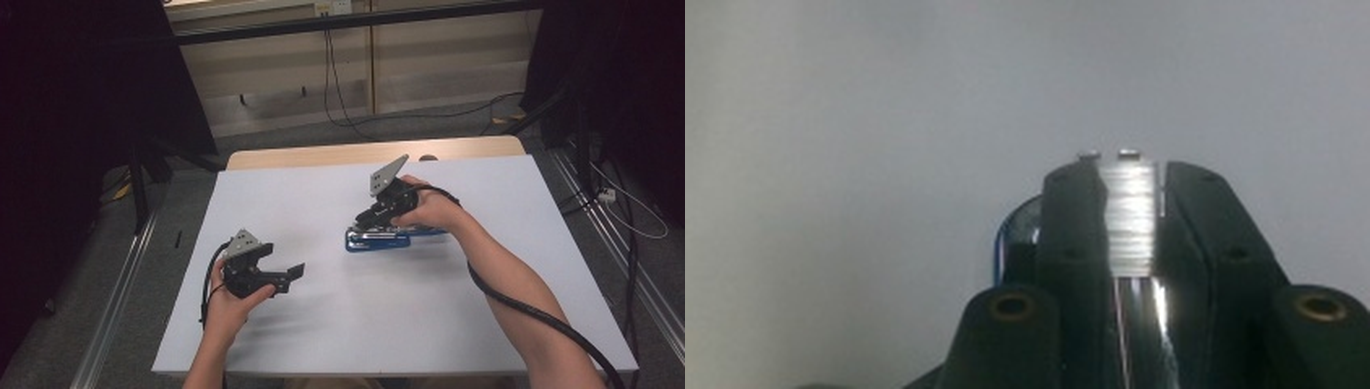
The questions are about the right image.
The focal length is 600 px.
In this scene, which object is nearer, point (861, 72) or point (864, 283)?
point (864, 283)

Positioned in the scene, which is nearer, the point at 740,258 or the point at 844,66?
the point at 740,258

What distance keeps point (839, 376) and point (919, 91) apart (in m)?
0.089

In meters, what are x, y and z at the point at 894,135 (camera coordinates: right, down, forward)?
(-0.040, -0.018, 0.187)

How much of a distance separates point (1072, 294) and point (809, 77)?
156 millimetres

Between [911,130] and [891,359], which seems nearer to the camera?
[891,359]

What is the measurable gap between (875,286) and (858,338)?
0.014 m

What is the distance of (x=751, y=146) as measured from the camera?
0.189m

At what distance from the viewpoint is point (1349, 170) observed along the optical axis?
0.169 m

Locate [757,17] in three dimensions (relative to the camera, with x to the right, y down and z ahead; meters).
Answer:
(-0.095, -0.063, 0.216)

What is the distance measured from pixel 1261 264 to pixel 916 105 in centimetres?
14.1

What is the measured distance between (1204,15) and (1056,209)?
14.4 centimetres

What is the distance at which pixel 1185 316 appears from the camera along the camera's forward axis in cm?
8.1

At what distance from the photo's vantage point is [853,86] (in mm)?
198

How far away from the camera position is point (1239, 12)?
0.201 metres

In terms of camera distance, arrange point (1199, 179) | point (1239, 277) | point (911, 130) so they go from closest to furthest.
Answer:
point (1239, 277)
point (1199, 179)
point (911, 130)

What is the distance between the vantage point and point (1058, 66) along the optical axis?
0.641 feet

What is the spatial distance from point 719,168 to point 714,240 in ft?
0.078

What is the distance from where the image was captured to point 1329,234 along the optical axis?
0.160 meters

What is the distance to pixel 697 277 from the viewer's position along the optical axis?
0.169m

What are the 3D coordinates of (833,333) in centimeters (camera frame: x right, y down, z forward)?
(-4.9, 3.5, 15.8)

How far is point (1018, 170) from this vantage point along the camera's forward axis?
0.177 meters

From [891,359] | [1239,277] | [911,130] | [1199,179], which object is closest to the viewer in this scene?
[1239,277]
